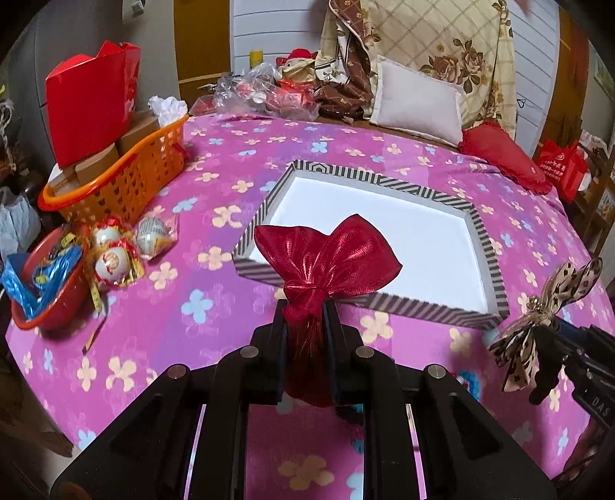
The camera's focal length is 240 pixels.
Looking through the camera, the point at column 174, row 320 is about 0.221 meters away.
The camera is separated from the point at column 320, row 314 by 0.108 meters.
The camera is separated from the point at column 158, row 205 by 0.356 meters.
